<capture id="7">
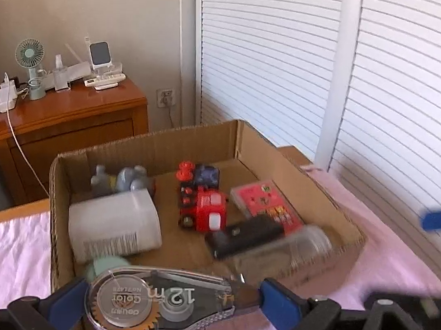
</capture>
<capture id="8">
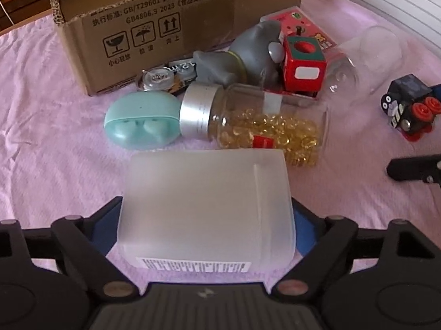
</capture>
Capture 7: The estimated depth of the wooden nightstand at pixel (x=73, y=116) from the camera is 777 mm.
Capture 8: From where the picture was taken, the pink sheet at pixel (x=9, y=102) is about 248 mm away.
